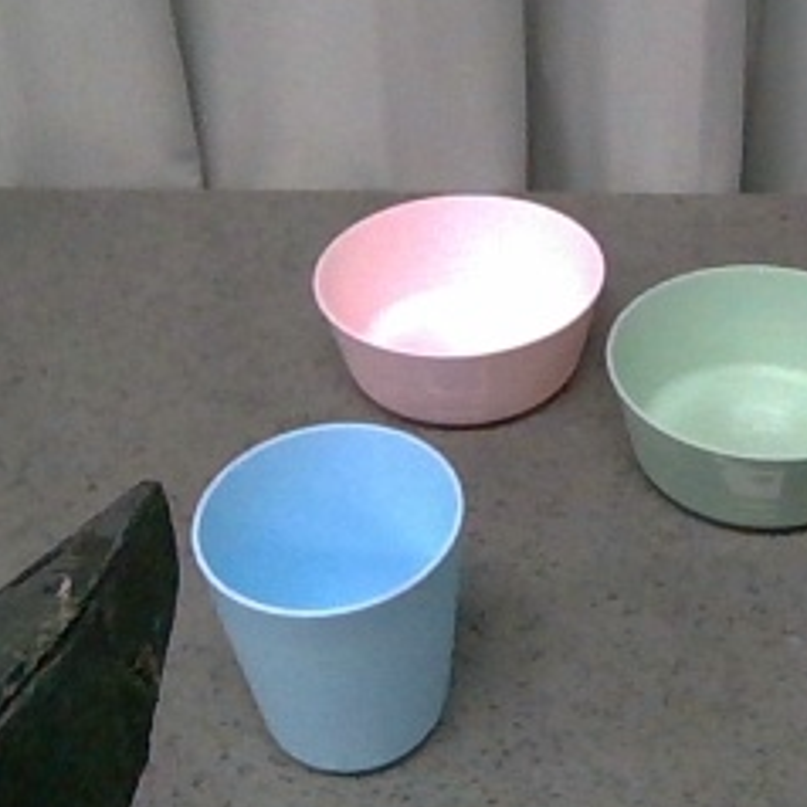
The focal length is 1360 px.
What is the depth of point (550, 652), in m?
0.447
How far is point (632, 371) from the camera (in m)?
0.536
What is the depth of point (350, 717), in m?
0.383
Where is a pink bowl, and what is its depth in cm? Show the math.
Position in the image: (459, 300)
Opposite edges: (330, 323), (593, 296)
Span in pixels = sqrt((593 - 330)^2 + (323 - 296)^2) = 264 px
Actual span: about 11.2 cm
Depth = focal length * actual span / span in pixels = 1360 * 11.2 / 264 = 57.7 cm
